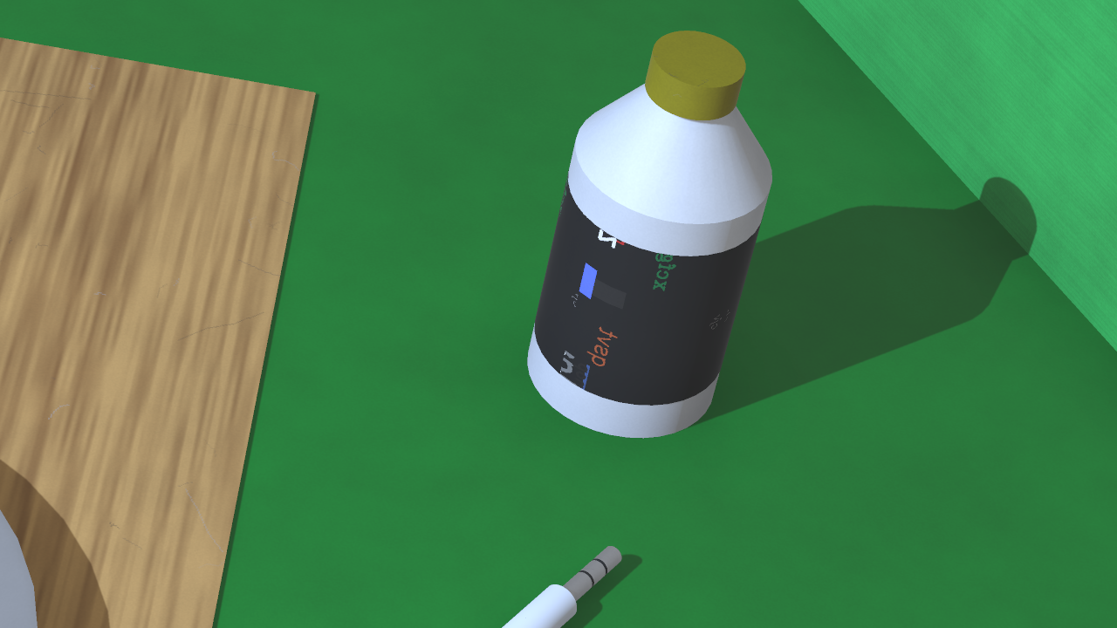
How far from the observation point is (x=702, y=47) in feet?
3.354

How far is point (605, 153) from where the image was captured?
1027mm

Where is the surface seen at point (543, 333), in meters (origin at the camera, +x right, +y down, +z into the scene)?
(-0.005, 0.007, 1.077)

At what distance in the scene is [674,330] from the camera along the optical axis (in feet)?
3.440

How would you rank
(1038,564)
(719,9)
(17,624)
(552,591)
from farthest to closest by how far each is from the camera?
1. (719,9)
2. (1038,564)
3. (552,591)
4. (17,624)

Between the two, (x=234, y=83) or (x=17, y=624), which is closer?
(x=17, y=624)

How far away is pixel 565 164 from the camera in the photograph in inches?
46.71

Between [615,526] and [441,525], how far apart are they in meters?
0.058

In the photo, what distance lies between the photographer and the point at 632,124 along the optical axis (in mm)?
1023

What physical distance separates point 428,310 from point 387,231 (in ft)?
0.142

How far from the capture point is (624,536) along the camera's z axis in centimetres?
104.1

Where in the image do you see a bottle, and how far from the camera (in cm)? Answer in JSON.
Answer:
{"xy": [652, 247], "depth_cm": 102.6}

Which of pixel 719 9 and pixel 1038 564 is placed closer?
pixel 1038 564

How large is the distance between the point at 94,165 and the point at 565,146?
0.580 ft

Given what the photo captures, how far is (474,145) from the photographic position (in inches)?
46.68

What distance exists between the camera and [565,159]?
118.9cm

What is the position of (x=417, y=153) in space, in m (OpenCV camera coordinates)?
(-0.051, -0.059, 1.176)

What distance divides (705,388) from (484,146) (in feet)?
0.514
